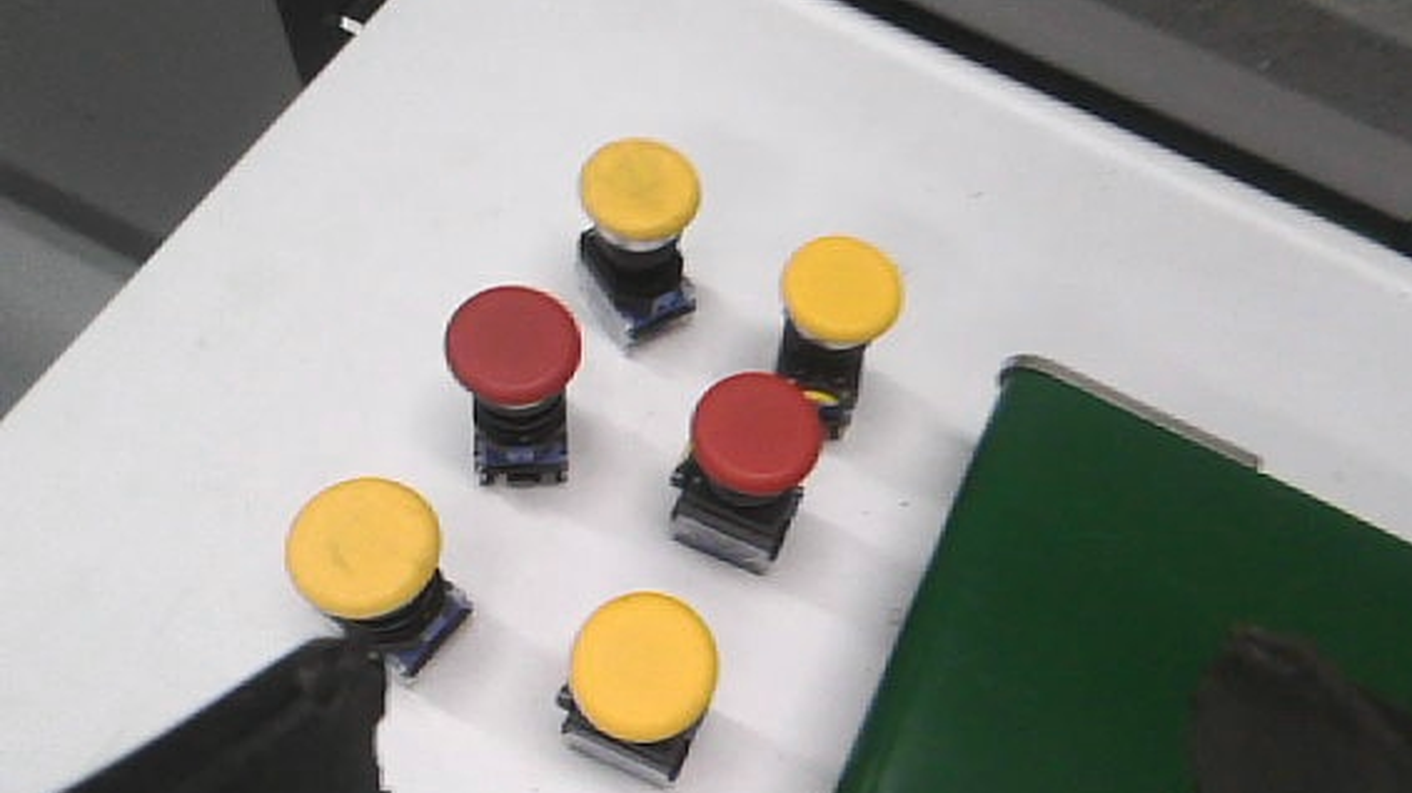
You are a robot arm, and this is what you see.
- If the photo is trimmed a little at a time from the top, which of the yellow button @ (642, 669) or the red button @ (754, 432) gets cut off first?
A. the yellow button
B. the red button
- B
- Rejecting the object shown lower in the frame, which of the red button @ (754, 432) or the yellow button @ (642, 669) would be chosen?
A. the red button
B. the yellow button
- A
